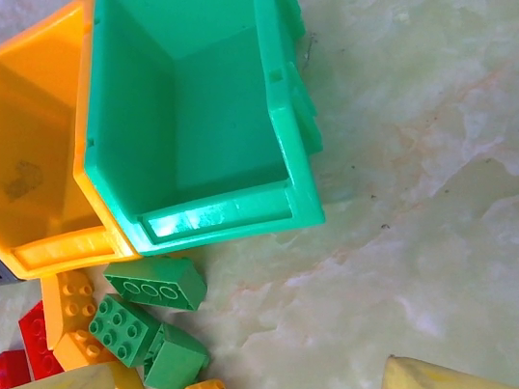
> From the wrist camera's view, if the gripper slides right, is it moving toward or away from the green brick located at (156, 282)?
Away from
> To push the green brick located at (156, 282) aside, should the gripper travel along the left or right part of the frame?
Left
